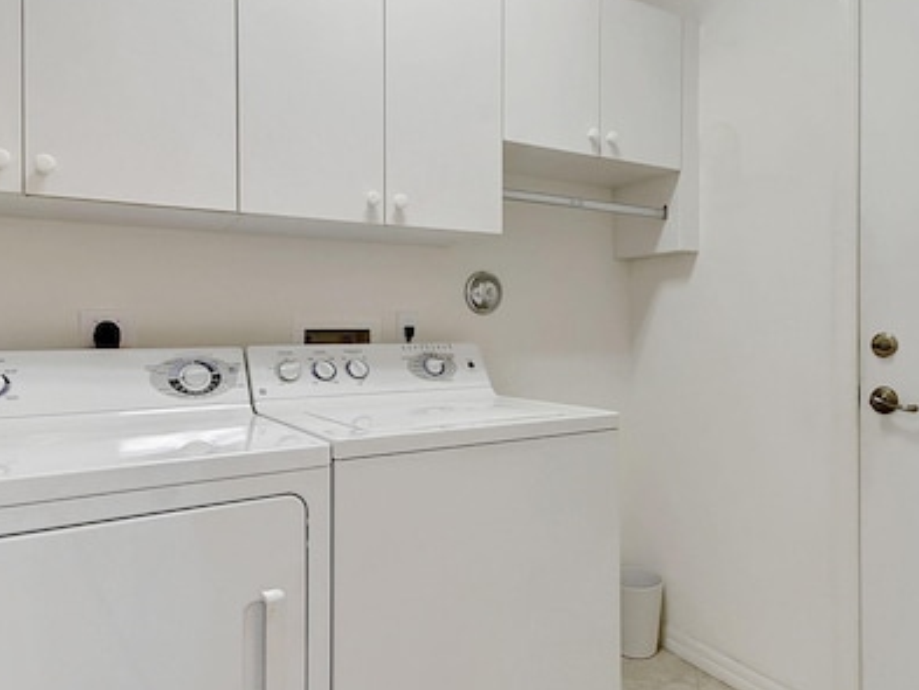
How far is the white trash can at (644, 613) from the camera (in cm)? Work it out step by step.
Edge pixels: (642, 568), (640, 658)
Actual size ~ 31.6 cm
Apparent size = sqrt((642 - 640)**2 + (658 - 568)**2) = 90 px
Focal length ~ 680 px
Distance from the camera = focal length * actual size / apparent size = 680 * 31.6 / 90 = 238.8 cm
